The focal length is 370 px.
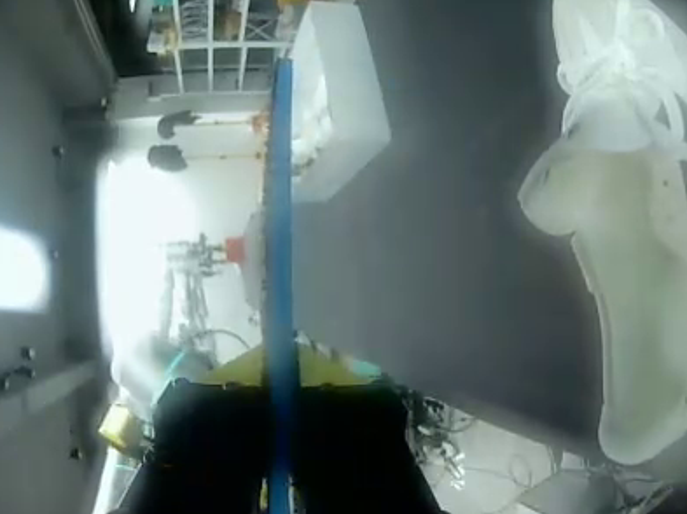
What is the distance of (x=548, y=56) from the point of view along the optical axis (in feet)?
0.827

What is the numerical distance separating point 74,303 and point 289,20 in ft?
14.413

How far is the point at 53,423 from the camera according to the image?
9.532 ft

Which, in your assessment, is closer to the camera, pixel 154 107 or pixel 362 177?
pixel 362 177

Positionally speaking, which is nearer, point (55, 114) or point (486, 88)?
point (486, 88)

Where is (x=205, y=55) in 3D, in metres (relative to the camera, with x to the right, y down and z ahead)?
(-1.793, -2.693, 4.152)

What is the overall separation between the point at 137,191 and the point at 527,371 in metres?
5.161

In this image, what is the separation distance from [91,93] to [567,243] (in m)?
5.617

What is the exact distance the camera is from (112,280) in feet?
13.908

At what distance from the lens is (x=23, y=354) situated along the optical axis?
2653 mm

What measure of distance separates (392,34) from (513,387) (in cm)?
50.6

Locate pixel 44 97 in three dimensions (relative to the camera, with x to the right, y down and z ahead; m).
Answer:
(-3.401, -1.778, 2.910)

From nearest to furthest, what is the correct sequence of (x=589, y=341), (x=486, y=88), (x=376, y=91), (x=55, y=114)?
(x=589, y=341) → (x=486, y=88) → (x=376, y=91) → (x=55, y=114)

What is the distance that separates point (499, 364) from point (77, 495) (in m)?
5.239

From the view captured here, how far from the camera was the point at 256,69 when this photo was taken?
483.5 cm

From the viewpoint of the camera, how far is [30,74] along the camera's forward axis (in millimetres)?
2488

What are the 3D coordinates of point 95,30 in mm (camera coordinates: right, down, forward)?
(-2967, -2735, 3114)

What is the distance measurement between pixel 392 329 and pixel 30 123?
14.050 feet

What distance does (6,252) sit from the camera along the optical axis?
1492 mm

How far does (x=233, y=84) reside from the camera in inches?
189.53

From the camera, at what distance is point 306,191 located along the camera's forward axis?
31.69 inches

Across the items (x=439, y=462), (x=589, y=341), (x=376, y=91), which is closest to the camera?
(x=589, y=341)

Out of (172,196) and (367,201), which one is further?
(172,196)
